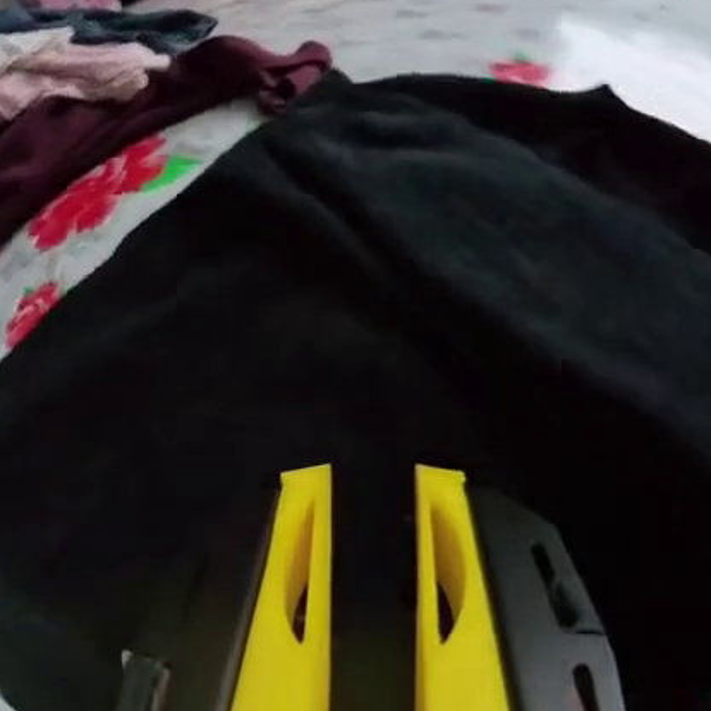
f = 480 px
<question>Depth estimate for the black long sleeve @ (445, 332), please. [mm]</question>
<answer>Depth: 303 mm.</answer>
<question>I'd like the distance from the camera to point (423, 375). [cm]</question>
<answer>I'd estimate 29.8 cm.</answer>
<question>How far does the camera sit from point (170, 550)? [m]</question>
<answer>It's roughly 0.264 m from the lens.</answer>
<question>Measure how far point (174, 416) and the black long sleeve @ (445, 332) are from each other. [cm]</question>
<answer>The distance is about 18.6 cm.</answer>
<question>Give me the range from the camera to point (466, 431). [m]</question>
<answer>Somewhere near 0.277 m.</answer>
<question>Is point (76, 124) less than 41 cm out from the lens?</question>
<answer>nope</answer>
